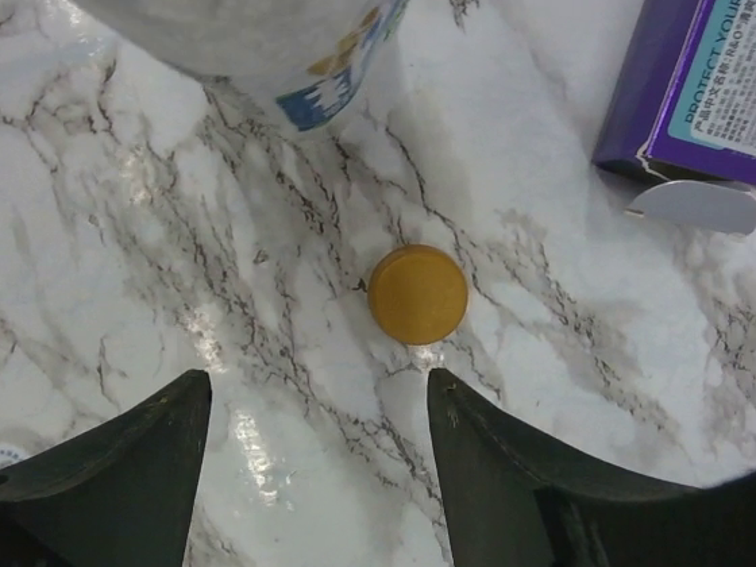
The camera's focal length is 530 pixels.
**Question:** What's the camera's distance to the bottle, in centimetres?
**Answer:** 6.6 centimetres

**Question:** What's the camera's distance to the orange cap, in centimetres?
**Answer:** 21.1 centimetres

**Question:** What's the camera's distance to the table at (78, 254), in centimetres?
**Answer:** 21.9 centimetres

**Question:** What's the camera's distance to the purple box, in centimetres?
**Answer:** 16.6 centimetres

